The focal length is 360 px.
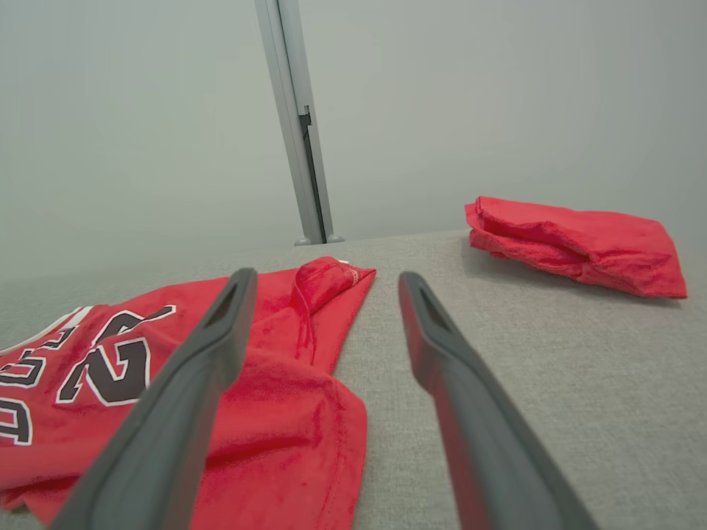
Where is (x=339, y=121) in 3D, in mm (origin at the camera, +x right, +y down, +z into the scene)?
(-27, -265, 656)

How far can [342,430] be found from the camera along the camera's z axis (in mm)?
194

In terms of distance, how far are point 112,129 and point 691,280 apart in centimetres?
89.5

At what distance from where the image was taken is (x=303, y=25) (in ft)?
1.907

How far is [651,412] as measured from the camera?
0.695 ft

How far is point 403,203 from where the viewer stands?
729 mm

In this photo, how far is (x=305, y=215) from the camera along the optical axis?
0.755 m

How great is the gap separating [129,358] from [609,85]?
779 millimetres

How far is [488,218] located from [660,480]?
21.1cm

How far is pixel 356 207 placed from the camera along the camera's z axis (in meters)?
0.739

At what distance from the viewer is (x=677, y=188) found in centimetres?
68.5

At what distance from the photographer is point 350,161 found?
0.692 m

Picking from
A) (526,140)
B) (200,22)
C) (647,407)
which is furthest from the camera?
(526,140)

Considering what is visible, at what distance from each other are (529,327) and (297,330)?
0.584 feet

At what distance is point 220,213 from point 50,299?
0.381 m

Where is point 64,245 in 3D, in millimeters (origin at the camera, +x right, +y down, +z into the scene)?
(-694, -47, 810)

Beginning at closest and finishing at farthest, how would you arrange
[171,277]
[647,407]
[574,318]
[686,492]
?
1. [686,492]
2. [647,407]
3. [574,318]
4. [171,277]

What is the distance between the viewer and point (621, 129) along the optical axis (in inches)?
25.19

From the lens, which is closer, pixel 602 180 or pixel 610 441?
pixel 610 441

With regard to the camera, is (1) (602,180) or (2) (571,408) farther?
(1) (602,180)

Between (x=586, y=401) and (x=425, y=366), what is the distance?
0.193 metres

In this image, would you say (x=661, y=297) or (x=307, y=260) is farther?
(x=307, y=260)

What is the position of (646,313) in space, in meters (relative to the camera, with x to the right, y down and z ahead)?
(0.223, 0.037, 0.282)
